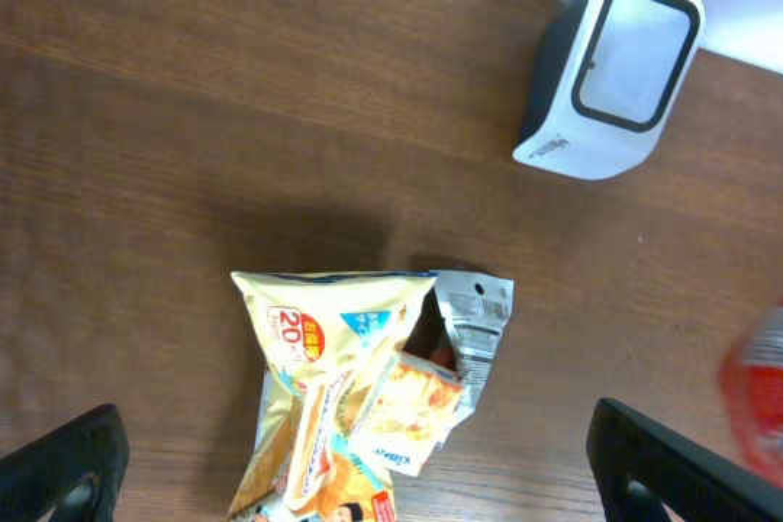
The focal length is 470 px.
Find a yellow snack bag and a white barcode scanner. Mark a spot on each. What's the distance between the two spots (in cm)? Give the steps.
Yellow snack bag: pixel (412, 399), depth ~ 30.7 cm
White barcode scanner: pixel (618, 44), depth ~ 31.4 cm
Gap in the image plane ~ 27.5 cm
Depth gap = 31.4 - 30.7 = 0.7 cm
Distance = sqrt(gap in the image plane**2 + depth gap**2) = sqrt(27.5**2 + 0.7**2) = 27.5 cm
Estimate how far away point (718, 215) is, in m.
0.429
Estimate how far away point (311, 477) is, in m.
0.300
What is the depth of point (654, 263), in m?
0.414
